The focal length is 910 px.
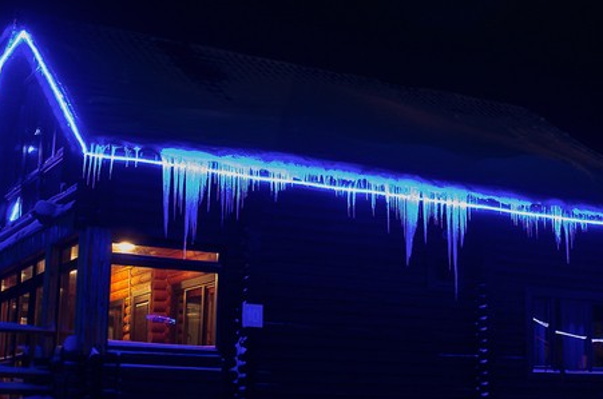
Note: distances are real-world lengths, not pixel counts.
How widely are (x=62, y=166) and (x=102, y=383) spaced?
3527mm

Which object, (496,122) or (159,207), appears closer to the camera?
(159,207)

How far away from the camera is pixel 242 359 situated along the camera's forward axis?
1284 cm

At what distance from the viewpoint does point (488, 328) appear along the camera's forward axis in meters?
14.7

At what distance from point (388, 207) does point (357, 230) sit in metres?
0.60

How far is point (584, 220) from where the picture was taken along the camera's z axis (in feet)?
49.0

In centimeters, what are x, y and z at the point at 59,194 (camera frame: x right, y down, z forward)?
(-354, -8, 1368)

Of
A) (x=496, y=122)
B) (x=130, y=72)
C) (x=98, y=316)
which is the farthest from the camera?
(x=496, y=122)

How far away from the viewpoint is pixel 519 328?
1508 centimetres

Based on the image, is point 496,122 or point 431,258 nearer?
point 431,258

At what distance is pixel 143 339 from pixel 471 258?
821 cm

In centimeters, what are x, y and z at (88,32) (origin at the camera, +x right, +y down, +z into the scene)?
(-372, -294, 1638)

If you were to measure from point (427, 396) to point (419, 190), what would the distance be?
328 cm

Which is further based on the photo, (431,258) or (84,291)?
(431,258)

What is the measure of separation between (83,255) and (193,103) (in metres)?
2.96

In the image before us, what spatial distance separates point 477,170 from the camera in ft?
47.3

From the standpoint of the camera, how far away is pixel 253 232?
43.7ft

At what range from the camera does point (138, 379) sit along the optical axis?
12.3 metres

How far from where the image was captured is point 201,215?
1304 centimetres

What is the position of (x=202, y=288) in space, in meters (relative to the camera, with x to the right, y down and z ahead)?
(-1.99, 1.82, 18.67)

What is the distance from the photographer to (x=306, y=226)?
13728mm

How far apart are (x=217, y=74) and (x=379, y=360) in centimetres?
592

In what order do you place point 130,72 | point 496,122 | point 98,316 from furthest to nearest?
point 496,122, point 130,72, point 98,316
